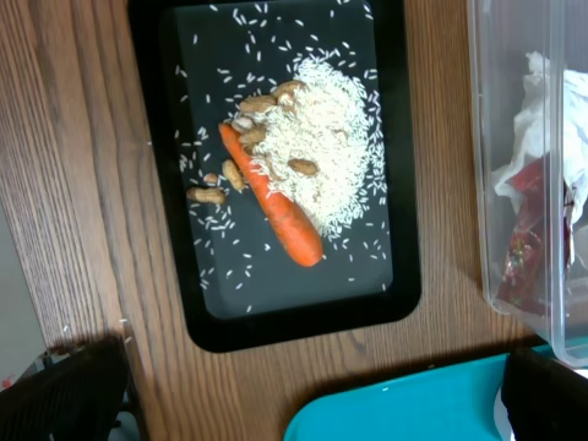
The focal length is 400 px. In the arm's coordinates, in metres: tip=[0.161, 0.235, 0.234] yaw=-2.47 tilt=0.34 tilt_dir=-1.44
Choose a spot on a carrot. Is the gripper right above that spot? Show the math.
Carrot: at (297, 234)
Spot straight below the gripper: (262, 215)
Offset right in the image ≈ 0.025 m
Offset up in the image ≈ -0.012 m
Image right, in the arm's axes = (cos(yaw), sin(yaw)) = (cos(-2.47), sin(-2.47)) = (-0.783, -0.622)
Image up, in the arm's axes = (-sin(yaw), cos(yaw)) = (0.622, -0.783)
Move = offset right · image right + offset up · image up = 0.025 · (-0.783, -0.622) + (-0.012) · (0.622, -0.783) = (-0.027, -0.006) m
Target = tip + move = (0.161, 0.235) + (-0.027, -0.006) = (0.134, 0.229) m
Distance to move = √((-0.027)² + (-0.006)²) = 0.028 m
Lined up (within 0.02 m)? 0.028 ≥ 0.02, so no
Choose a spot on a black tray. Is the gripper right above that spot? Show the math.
Black tray: at (359, 292)
Spot straight below the gripper: (262, 215)
Offset right in the image ≈ 0.085 m
Offset up in the image ≈ -0.070 m
Image right, in the arm's axes = (cos(yaw), sin(yaw)) = (cos(-2.47), sin(-2.47)) = (-0.783, -0.622)
Image up, in the arm's axes = (-sin(yaw), cos(yaw)) = (0.622, -0.783)
Move = offset right · image right + offset up · image up = 0.085 · (-0.783, -0.622) + (-0.070) · (0.622, -0.783) = (-0.110, 0.002) m
Target = tip + move = (0.161, 0.235) + (-0.110, 0.002) = (0.051, 0.237) m
Distance to move = √((-0.110)² + 0.002²) = 0.110 m
Lined up (within 0.02 m)? 0.110 ≥ 0.02, so no
